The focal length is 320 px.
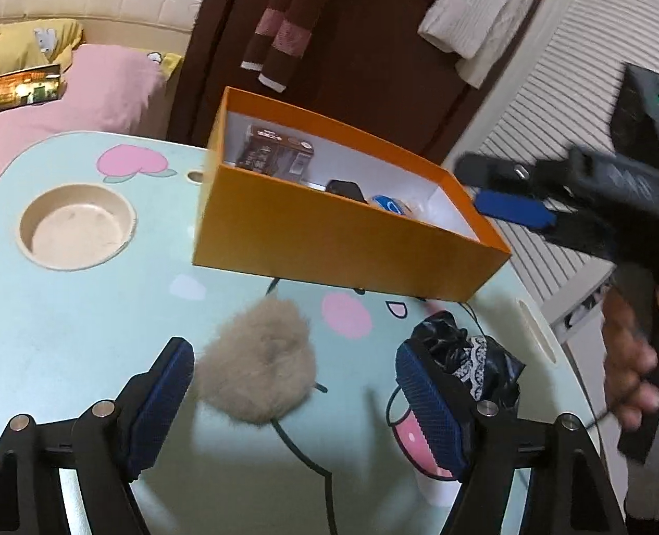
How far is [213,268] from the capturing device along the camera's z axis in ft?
0.58

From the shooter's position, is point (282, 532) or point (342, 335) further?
point (342, 335)

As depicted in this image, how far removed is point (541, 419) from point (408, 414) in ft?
0.55

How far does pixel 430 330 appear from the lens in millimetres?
185

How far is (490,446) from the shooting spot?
6.0 cm

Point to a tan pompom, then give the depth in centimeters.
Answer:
(261, 364), 12.2 centimeters

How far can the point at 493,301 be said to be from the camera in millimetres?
322

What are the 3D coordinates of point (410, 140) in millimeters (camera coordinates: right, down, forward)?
(252, -377, 890)

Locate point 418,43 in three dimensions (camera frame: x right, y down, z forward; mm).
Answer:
(252, -575, 663)

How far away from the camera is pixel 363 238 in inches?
7.11

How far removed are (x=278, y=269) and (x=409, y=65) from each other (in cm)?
78.7

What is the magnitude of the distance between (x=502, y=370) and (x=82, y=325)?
22.3 cm

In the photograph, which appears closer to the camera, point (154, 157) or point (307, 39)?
point (154, 157)

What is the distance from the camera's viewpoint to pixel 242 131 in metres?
0.23

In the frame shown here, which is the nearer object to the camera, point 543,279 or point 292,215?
point 292,215

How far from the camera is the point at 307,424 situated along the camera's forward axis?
0.14m

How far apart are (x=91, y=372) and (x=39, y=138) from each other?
0.41 metres

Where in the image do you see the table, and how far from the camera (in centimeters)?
(35, 353), 9.1 centimeters

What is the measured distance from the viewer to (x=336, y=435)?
0.14 metres
